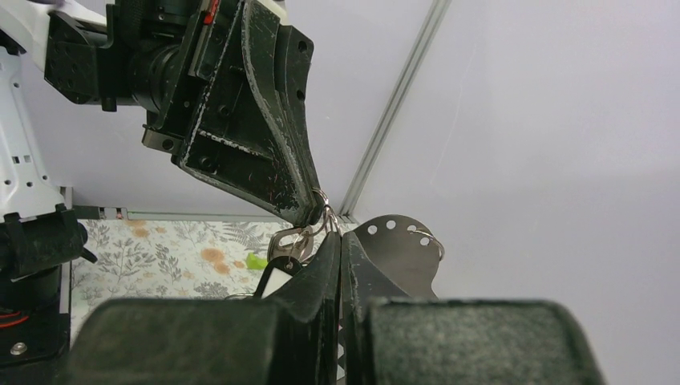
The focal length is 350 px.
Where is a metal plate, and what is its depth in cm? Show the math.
Pixel: (406, 260)
Opposite edges: (374, 219), (433, 279)
Apparent size = sqrt((433 - 374)**2 + (279 - 219)**2) = 84 px
Real size ~ 3.7 cm
Distance from the camera = focal length * real size / apparent size = 350 * 3.7 / 84 = 15.4 cm
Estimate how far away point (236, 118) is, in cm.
19.1
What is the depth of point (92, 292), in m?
0.51
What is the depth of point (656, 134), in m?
0.57
